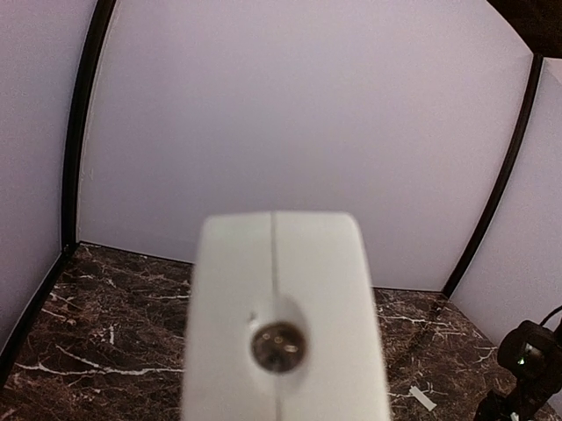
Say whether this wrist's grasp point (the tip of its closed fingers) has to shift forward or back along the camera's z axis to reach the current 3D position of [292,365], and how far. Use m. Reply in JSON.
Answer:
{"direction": "back", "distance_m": 0.035}

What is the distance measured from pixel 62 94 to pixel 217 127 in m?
0.314

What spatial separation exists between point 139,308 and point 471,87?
3.210ft

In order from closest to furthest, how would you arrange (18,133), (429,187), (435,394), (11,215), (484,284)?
(18,133), (11,215), (435,394), (429,187), (484,284)

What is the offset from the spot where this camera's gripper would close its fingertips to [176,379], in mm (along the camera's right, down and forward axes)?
(-140, 184, 276)

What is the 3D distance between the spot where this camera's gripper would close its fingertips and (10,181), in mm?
452

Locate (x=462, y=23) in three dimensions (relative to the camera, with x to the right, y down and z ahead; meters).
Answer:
(0.516, -0.516, 0.597)

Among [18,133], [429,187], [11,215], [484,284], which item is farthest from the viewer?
[484,284]

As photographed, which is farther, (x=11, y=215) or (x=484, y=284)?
(x=484, y=284)

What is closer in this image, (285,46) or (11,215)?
(11,215)

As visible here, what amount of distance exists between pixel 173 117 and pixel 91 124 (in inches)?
6.89

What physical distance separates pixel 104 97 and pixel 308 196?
0.495 metres

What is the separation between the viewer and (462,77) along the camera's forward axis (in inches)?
26.14

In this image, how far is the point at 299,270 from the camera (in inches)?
2.72

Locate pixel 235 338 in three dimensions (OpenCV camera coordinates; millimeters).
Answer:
(-8, 27, 60)

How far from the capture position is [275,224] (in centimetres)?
7.8

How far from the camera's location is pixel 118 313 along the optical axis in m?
0.442

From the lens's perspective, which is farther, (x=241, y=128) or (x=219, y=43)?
(x=241, y=128)

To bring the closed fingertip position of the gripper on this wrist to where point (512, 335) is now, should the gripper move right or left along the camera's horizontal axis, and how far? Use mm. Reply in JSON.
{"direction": "right", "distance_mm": 324}

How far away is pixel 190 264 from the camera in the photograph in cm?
65.4

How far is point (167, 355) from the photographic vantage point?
1.317 feet

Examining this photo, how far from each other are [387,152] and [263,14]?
43.1cm

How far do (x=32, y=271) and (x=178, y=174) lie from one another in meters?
0.358

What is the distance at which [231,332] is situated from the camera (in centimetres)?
6.1

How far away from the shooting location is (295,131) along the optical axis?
2.057 ft

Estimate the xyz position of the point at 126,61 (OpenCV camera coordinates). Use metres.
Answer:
(-0.286, -0.293, 0.490)

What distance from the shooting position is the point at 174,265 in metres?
0.631
